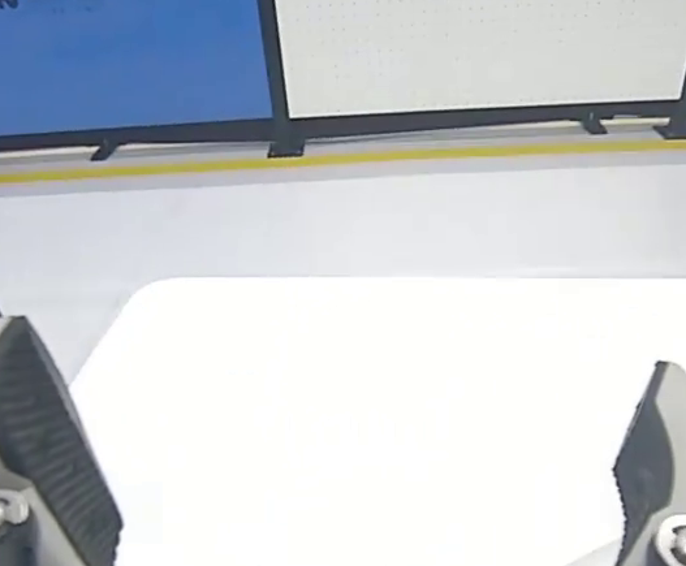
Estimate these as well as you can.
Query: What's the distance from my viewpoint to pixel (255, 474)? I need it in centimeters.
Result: Roughly 34.2 cm from the viewpoint.
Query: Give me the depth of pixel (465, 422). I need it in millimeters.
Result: Pixel (465, 422) sits about 364 mm away.
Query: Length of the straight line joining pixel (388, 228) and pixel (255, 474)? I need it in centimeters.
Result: Around 157.1 cm, point to point.
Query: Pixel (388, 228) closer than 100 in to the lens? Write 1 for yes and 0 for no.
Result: 1
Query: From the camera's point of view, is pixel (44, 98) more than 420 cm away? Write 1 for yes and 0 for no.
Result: 0
